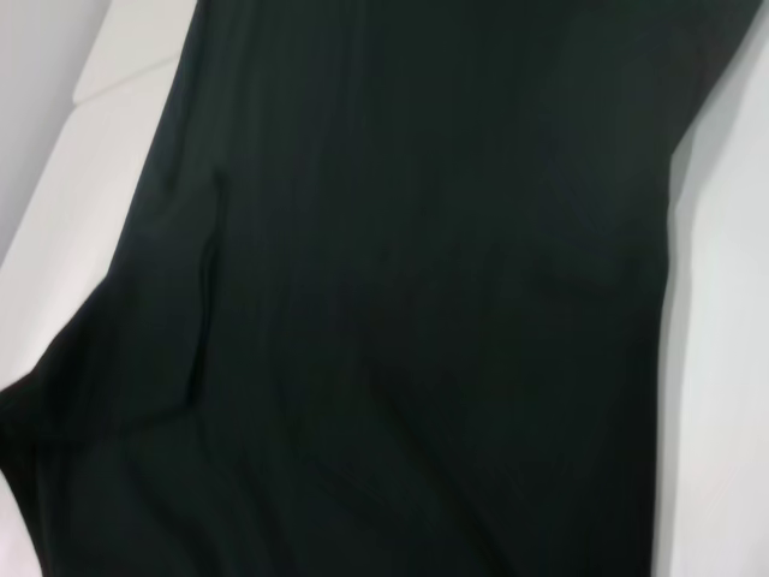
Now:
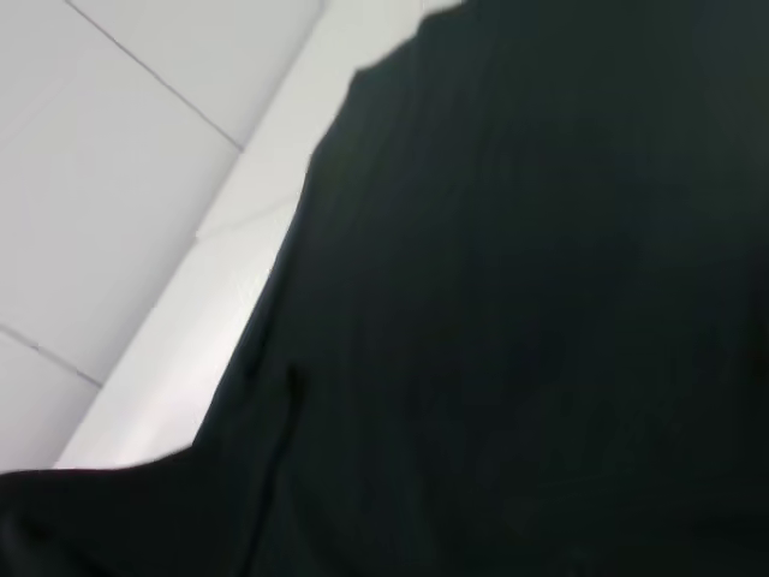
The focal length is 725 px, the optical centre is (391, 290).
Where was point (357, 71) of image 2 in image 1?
out of view
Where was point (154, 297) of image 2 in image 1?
[32, 178]
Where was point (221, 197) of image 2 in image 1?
[94, 52]
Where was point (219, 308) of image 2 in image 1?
[107, 203]
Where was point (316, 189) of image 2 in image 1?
[207, 51]
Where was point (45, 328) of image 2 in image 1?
out of view
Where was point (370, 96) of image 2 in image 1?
out of view
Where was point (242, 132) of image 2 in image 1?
out of view
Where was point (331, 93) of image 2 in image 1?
out of view
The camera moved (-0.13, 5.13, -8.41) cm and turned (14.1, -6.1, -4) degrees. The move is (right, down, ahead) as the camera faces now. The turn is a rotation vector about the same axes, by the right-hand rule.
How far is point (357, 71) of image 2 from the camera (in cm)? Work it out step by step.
In image 1: out of view, so can't triangulate
Depth ≈ 87.5 cm
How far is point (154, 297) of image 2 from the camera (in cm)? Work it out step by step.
In image 1: (32, 178)
Lens distortion: small
Without the rotation = (32, 178) rotated by (-14.1, 6.1, 4) degrees = (129, 338)
Disparity in y = 338 − 297 = 41 px
Pixels from centre = 338 − 290 = 48 px
Depth = (focal length × move down − pixels from centre × move ahead) ÷ disparity = (725 × 5.13 − 48 × (-8.41)) ÷ 41 = (3719.25 − (-403.68)) ÷ 41 = 4122.93 ÷ 41 = 100.6 cm
